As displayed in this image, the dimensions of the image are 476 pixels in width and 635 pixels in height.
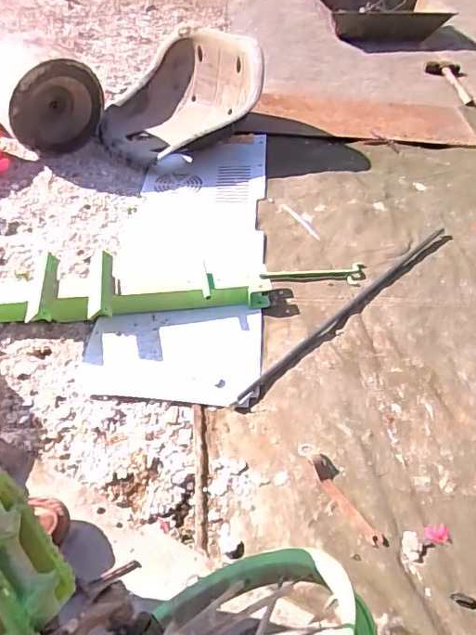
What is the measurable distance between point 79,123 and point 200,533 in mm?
1017

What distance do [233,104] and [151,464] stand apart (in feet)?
3.061

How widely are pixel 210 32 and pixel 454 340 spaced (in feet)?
3.180

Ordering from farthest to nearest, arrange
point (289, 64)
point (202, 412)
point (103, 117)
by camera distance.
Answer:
1. point (289, 64)
2. point (103, 117)
3. point (202, 412)

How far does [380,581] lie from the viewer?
63.2 centimetres

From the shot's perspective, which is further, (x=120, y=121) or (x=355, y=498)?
(x=120, y=121)

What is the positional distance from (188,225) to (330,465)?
582 mm

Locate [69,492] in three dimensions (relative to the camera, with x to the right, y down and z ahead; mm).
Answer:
(-226, 234, 706)

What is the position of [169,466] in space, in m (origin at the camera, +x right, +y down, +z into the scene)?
(-0.097, 0.210, 0.743)

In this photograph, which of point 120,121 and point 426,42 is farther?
point 426,42

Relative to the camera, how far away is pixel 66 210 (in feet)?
3.824

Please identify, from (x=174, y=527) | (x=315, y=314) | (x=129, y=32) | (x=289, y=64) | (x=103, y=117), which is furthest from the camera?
(x=129, y=32)

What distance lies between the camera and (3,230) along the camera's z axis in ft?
3.574

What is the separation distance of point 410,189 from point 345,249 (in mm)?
292

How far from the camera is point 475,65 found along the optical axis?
5.479ft

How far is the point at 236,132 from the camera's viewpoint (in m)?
1.319

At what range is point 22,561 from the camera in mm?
309

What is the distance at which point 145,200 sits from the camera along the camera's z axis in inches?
46.31

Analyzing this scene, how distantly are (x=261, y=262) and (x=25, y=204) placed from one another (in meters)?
0.572

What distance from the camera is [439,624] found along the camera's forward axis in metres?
0.611

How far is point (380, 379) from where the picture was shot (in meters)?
0.841

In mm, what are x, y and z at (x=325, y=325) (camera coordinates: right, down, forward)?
(153, 14, 919)

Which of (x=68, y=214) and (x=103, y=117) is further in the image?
(x=103, y=117)
